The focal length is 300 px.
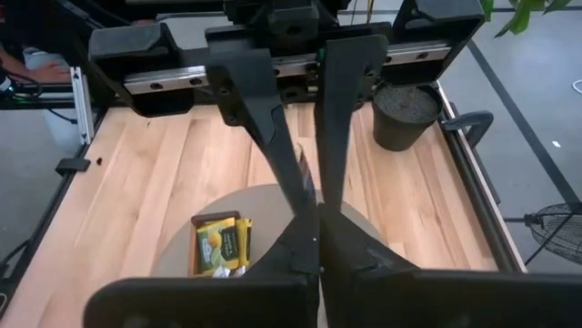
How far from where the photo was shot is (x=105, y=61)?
13.4 cm

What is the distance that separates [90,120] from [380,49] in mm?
666

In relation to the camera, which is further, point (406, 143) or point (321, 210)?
point (406, 143)

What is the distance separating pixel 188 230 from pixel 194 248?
76 mm

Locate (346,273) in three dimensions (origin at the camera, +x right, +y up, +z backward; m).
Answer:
(0.013, -0.024, -0.066)

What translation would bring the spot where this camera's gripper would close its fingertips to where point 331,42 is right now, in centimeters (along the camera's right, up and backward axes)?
(0.9, 7.4, -2.2)

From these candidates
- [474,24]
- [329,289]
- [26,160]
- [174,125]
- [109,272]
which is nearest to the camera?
[329,289]

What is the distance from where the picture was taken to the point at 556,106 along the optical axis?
1.808m

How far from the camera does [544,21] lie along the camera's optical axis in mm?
2391

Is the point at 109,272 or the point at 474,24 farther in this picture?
the point at 109,272

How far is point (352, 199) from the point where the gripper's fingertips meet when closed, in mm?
417

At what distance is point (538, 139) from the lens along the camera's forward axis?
1.648m

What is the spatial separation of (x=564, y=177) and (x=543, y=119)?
0.430 metres

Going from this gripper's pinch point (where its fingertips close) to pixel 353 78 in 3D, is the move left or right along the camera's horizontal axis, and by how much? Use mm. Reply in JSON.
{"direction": "right", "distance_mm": 20}

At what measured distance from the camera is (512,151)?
1605 mm

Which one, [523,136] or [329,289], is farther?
[523,136]

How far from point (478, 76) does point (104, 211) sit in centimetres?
231.3

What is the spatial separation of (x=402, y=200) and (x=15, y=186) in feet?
6.271

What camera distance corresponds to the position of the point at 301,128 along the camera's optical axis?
614 mm

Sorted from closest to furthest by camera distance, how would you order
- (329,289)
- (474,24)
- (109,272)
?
(329,289) < (474,24) < (109,272)

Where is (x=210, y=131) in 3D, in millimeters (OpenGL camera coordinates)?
(-163, 71, -616)

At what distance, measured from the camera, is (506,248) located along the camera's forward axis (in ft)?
1.440

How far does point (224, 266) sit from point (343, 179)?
0.301 meters

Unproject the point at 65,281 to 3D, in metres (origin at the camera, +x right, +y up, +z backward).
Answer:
(-0.337, -0.175, -0.441)

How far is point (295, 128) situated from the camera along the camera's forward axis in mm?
615

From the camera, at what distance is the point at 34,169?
5.170ft

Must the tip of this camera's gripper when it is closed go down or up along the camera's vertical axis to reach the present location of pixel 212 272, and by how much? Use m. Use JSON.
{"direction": "down", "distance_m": 0.123}
